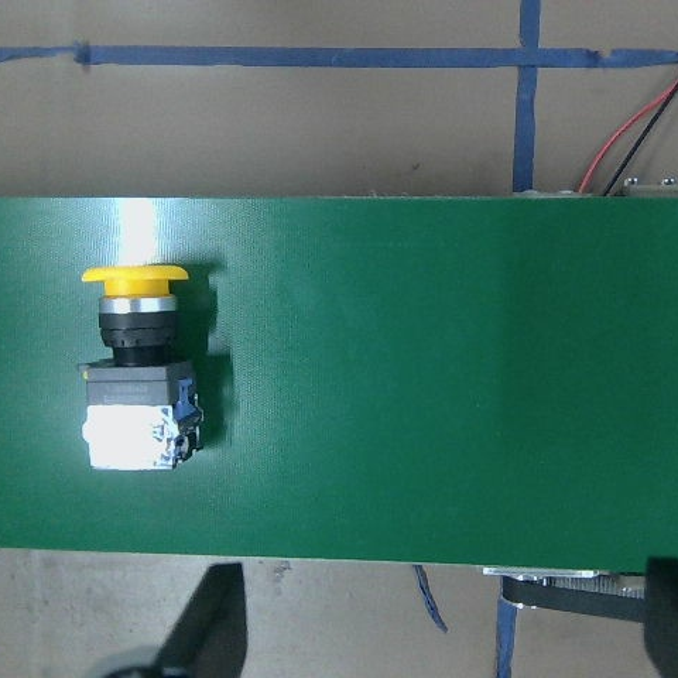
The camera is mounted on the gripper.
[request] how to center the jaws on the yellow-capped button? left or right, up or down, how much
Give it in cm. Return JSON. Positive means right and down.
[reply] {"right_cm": -11.5, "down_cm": -6.9}
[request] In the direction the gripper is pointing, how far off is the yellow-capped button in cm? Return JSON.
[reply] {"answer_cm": 10.1}
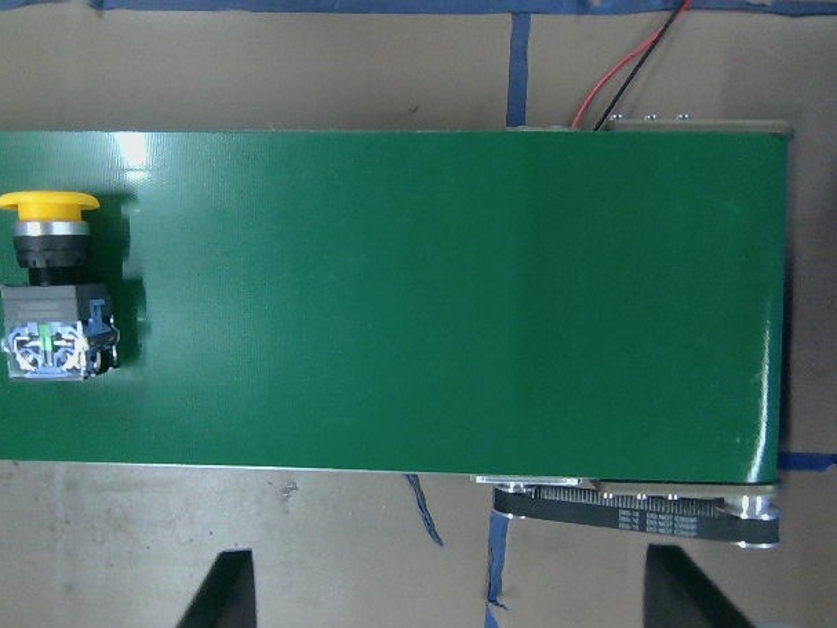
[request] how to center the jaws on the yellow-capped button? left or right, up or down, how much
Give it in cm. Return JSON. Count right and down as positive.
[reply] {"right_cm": -16.4, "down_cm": -9.7}
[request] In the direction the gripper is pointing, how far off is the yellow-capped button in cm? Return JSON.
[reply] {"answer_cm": 11.8}
